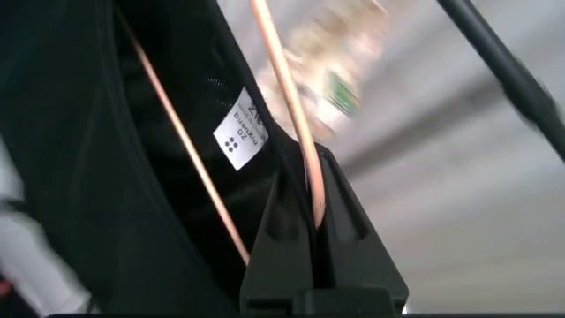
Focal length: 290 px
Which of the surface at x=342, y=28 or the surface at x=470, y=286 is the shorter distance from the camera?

the surface at x=342, y=28

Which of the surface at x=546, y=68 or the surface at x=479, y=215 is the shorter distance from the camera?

the surface at x=546, y=68

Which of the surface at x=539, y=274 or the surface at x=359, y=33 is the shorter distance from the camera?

the surface at x=359, y=33

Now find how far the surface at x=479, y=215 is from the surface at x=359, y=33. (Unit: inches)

around 34.2 inches

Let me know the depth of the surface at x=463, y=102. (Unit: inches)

around 32.4 inches

